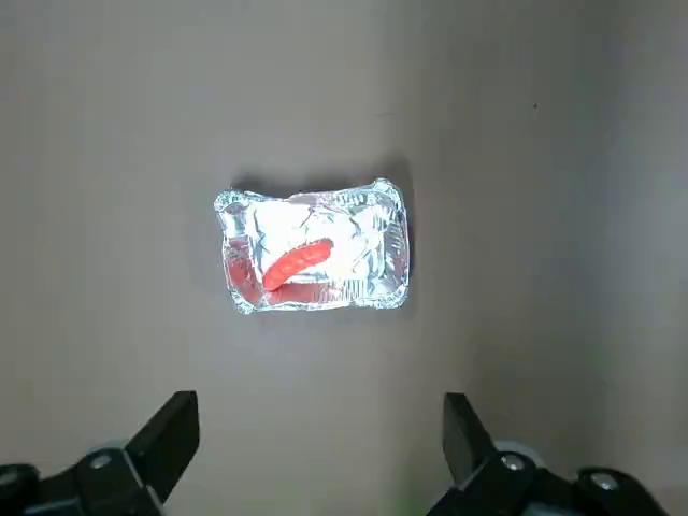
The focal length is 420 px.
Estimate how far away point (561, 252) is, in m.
0.54
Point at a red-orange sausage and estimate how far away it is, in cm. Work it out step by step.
Pixel: (299, 258)
Opposite edges: (264, 280), (331, 241)
Span in the image = sqrt((331 - 264)**2 + (280 - 241)**2) = 78 px
Actual span ~ 10.1 cm
Depth = focal length * actual span / span in the image = 420 * 10.1 / 78 = 54.4 cm
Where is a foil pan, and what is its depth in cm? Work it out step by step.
Pixel: (363, 273)
Opposite edges: (223, 255), (407, 241)
Span in the image = sqrt((407 - 223)**2 + (255 - 241)**2) = 185 px
Actual span ~ 22.8 cm
Depth = focal length * actual span / span in the image = 420 * 22.8 / 185 = 51.8 cm
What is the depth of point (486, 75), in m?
0.49
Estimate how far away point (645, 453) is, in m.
0.59
